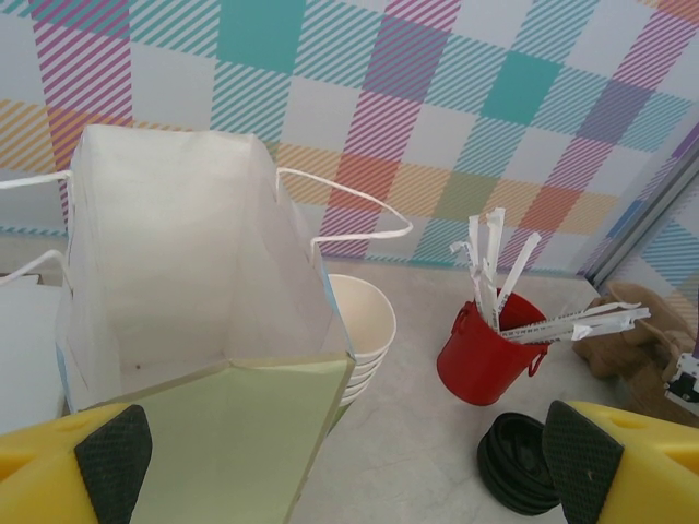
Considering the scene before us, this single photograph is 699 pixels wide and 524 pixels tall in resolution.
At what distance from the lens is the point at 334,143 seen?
0.577m

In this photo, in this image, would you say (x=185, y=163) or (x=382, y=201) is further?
(x=382, y=201)

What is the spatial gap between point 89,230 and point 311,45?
1.100 feet

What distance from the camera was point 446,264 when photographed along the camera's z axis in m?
0.782

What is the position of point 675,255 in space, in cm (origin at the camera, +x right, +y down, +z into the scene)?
(59.4, -1.3, 75.8)

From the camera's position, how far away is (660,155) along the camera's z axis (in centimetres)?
71.5

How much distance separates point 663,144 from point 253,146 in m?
0.716

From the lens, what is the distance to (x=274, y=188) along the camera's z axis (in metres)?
0.286

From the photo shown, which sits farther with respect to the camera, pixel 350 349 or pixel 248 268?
pixel 248 268

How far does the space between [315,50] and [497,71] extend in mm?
243

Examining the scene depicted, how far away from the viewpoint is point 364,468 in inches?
16.92

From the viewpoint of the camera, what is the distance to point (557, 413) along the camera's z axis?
8.8 centimetres

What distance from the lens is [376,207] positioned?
0.662 m

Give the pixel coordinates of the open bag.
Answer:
(187, 251)

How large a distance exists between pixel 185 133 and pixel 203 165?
28mm

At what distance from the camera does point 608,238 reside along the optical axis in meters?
0.831

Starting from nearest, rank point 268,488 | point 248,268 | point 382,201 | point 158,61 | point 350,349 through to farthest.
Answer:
point 350,349, point 268,488, point 248,268, point 158,61, point 382,201

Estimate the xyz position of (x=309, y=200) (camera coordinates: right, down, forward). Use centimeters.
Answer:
(-4.9, -9.2, 62.7)
